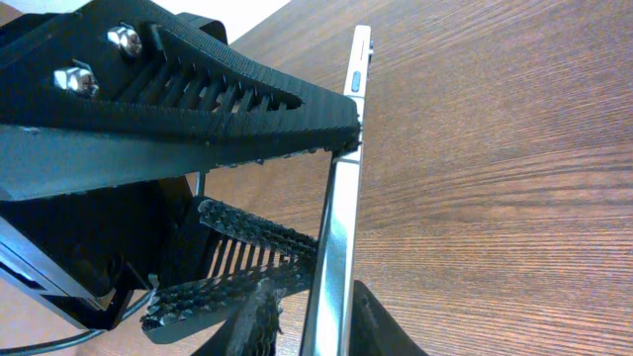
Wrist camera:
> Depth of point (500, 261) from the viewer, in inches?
8.4
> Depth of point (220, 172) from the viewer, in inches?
20.1
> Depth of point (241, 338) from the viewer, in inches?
2.4
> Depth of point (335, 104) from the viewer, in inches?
3.2
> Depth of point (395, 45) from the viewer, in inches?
14.0
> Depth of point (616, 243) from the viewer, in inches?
7.0
